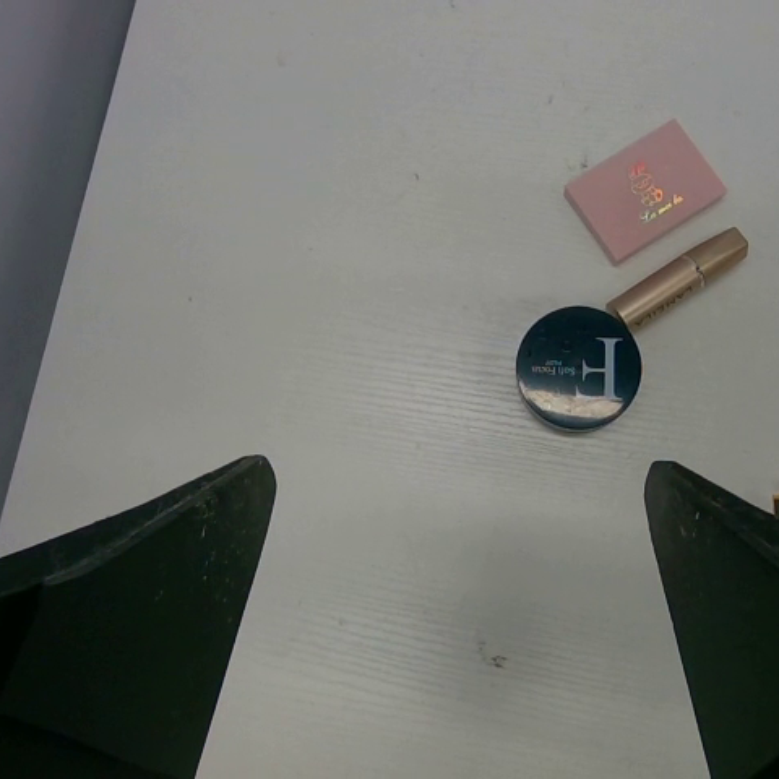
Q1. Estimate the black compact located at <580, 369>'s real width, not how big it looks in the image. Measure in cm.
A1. I'd put it at 6.2 cm.

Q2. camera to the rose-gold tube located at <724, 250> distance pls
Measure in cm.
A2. 32.9 cm.

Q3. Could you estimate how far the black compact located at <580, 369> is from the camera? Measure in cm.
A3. It's 31.8 cm away.

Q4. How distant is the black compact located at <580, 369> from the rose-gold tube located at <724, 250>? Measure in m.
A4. They're about 0.100 m apart.

